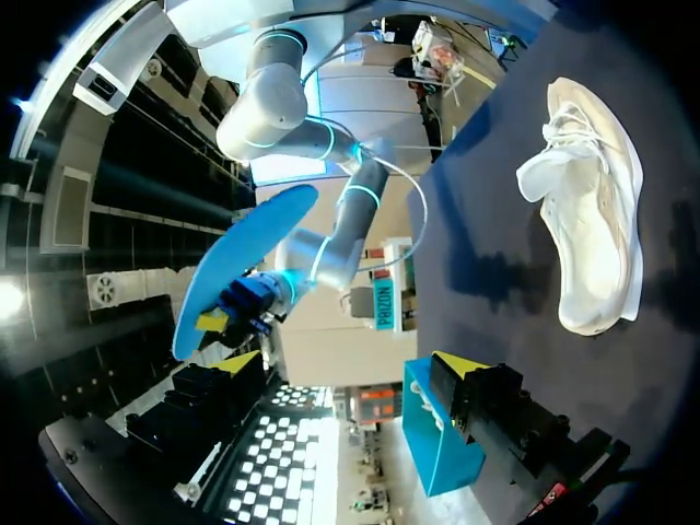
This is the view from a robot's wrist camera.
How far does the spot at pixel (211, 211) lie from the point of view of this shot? 4496 mm
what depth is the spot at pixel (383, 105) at 2048 mm
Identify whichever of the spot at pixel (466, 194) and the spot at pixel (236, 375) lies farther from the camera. the spot at pixel (466, 194)
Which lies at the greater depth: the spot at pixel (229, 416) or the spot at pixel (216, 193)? the spot at pixel (216, 193)
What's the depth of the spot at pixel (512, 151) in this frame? 296 mm
